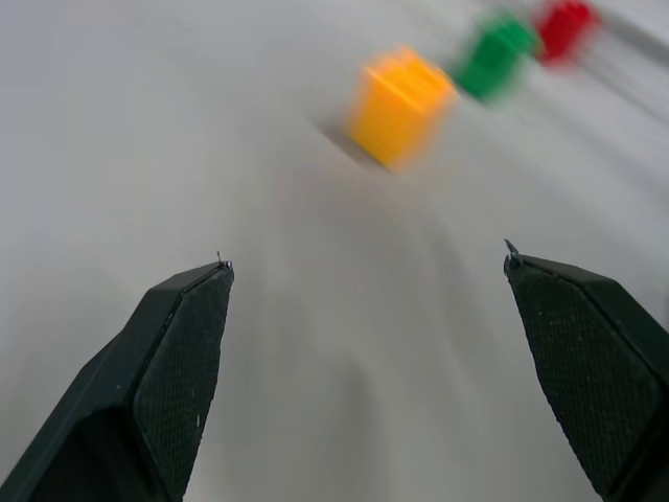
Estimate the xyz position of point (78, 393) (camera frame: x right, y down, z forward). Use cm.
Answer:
(-3.6, 2.0, 5.7)

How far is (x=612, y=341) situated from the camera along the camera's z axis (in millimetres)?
64

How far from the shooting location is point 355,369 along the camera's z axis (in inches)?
5.81

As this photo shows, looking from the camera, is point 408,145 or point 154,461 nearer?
point 154,461

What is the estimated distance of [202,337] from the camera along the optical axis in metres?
0.079

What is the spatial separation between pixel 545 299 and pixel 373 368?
0.079 metres

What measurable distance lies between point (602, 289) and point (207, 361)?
74mm

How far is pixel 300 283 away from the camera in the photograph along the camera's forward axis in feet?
0.528

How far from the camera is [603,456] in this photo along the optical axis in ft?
0.216

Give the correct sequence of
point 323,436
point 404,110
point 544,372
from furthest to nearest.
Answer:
point 404,110
point 323,436
point 544,372

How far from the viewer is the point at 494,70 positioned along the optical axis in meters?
0.239

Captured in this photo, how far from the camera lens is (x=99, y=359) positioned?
6.2cm

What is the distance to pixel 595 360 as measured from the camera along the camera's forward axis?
68 mm

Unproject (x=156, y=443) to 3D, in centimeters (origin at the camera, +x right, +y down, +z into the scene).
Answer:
(-2.7, 2.9, 6.1)

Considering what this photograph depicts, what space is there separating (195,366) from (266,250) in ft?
0.308

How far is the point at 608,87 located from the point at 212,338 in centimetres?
37.1

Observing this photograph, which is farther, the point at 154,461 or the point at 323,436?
the point at 323,436

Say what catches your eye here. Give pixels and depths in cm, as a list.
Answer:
- yellow-orange cube [399, 106]: 17.9 cm
